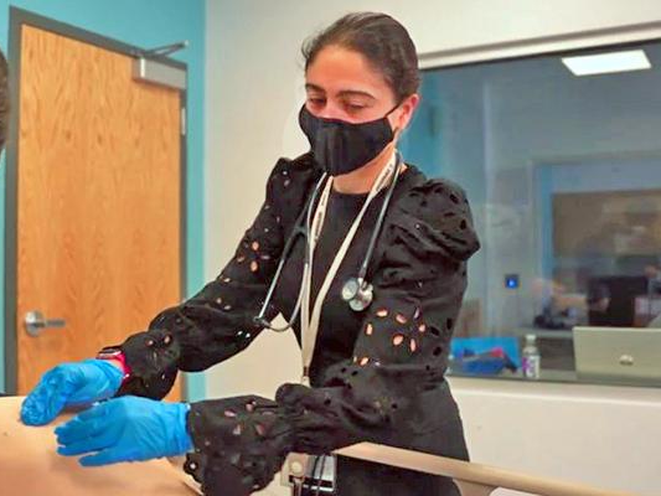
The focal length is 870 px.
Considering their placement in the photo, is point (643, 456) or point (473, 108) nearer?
point (643, 456)

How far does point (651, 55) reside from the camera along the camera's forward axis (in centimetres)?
300

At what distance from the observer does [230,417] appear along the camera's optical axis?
3.76 feet

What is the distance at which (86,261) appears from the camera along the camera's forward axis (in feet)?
9.53

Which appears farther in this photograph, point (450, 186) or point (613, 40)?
point (613, 40)

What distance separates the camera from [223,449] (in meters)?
1.13

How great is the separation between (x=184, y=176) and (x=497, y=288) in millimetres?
1277

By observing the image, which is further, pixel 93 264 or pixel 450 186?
pixel 93 264

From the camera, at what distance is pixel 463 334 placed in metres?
3.33

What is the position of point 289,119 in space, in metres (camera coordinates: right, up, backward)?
(-0.16, 0.49, -3.36)

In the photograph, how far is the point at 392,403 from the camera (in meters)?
1.20

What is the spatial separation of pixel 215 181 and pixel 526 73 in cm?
127

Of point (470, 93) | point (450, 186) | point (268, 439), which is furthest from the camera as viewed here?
point (470, 93)

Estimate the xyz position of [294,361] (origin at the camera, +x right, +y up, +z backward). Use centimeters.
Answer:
(-14, -44, -335)

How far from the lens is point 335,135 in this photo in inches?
56.2

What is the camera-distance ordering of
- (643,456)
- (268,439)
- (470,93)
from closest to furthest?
(268,439) → (643,456) → (470,93)

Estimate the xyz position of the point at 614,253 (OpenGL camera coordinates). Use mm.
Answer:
(973, -19, -3091)

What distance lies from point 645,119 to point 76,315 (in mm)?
2020

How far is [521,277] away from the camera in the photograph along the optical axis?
10.6 feet

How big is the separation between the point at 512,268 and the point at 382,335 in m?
2.10

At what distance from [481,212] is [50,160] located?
1573mm

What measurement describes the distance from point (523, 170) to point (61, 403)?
7.35 feet

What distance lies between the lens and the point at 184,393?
339cm
